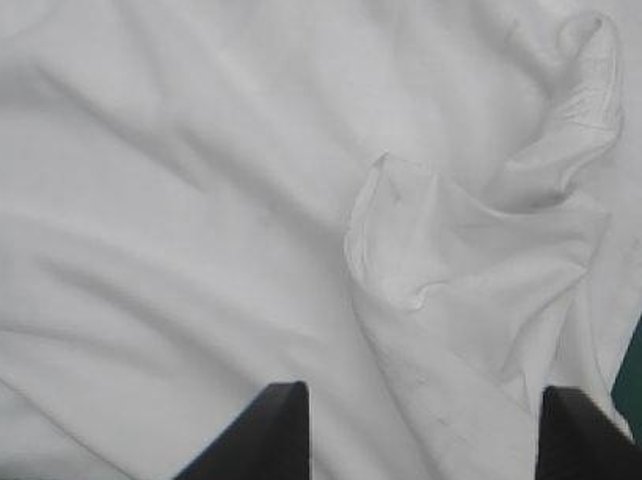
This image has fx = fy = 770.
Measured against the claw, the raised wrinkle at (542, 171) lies right.
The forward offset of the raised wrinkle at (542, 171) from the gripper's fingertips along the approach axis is 15.9 cm.
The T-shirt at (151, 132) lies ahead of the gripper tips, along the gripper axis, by 21.9 cm.
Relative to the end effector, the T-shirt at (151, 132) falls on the left.
